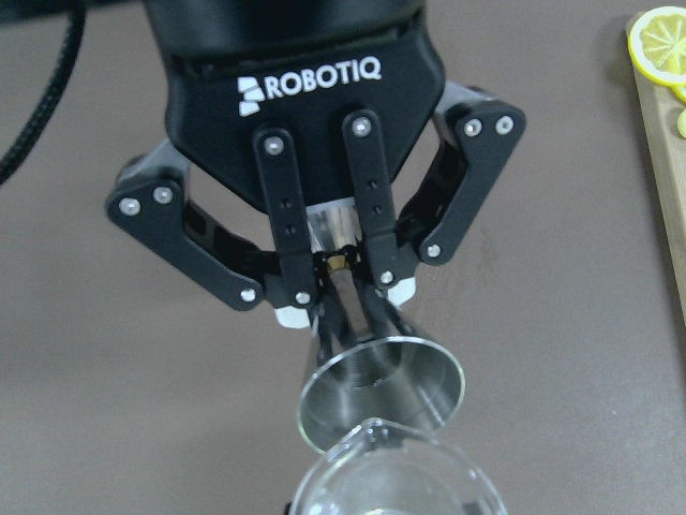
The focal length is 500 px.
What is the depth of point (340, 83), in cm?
13.1
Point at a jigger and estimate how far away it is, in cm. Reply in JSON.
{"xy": [375, 365], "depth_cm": 18.2}
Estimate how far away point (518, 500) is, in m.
0.31
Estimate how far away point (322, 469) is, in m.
0.14
